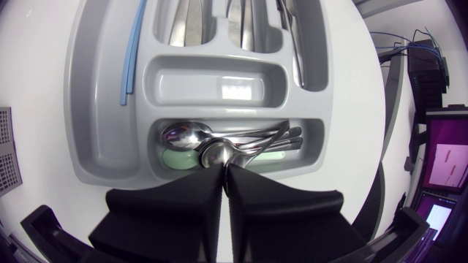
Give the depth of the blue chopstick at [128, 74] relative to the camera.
0.145 m.
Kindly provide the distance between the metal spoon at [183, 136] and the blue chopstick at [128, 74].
0.089 m.
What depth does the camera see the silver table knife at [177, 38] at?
0.157 m.
